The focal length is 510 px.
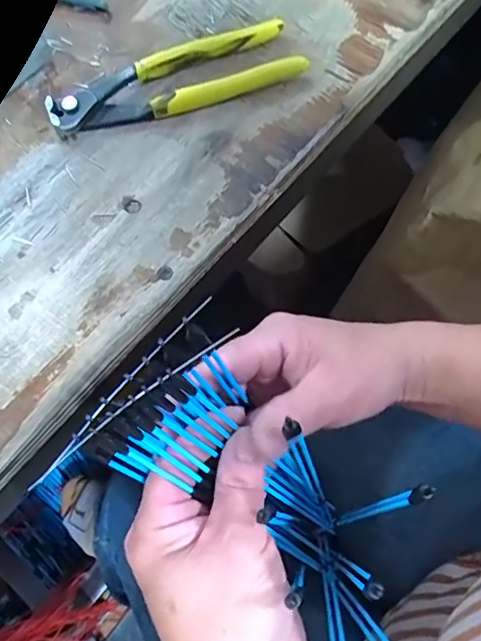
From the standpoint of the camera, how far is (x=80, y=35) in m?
0.363

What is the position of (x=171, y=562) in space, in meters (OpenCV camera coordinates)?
(-0.027, 0.096, 0.202)

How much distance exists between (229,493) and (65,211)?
0.191 m

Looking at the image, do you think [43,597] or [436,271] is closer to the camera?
[436,271]

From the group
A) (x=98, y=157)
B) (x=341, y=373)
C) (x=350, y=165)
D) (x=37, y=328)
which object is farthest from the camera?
(x=350, y=165)

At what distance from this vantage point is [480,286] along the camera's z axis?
52.0 cm

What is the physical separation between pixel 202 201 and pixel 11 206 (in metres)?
0.115

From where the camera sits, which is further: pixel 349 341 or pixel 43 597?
pixel 43 597

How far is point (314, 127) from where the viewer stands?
0.322m

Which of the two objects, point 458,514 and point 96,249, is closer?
point 96,249

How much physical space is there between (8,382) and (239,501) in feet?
0.445

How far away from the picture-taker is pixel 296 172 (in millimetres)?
320

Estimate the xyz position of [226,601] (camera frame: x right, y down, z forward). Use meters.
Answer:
(-0.005, 0.105, 0.191)

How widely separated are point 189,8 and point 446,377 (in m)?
0.313

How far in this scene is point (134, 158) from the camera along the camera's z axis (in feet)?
1.046

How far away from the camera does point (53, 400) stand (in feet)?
0.851

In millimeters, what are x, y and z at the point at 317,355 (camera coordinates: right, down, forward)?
(37, 17, 248)

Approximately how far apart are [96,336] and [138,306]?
0.090 ft

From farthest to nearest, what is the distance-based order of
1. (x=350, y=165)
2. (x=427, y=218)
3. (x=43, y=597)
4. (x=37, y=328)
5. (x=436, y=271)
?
(x=350, y=165) > (x=43, y=597) > (x=436, y=271) > (x=427, y=218) > (x=37, y=328)

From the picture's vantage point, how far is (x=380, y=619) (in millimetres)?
323

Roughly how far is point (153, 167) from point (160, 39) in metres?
0.110

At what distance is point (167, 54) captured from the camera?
33.3cm

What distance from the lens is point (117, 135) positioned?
12.77 inches
